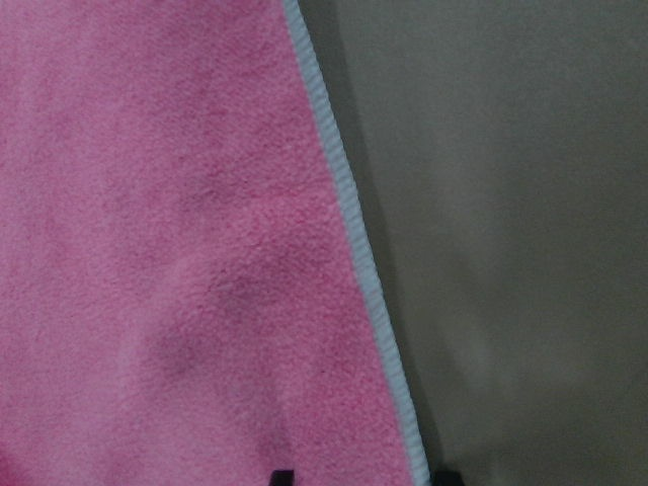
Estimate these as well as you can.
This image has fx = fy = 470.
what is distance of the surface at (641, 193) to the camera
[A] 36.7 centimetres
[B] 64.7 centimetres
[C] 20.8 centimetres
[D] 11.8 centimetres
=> D
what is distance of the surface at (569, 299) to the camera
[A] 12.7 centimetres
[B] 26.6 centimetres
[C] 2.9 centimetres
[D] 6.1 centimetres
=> A
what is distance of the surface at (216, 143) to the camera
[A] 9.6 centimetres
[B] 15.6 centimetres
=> B
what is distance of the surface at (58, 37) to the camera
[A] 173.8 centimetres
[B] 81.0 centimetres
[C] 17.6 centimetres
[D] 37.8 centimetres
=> C
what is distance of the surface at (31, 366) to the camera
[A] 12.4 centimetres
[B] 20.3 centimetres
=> B
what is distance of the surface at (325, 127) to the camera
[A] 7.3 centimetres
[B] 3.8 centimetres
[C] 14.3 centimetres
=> C
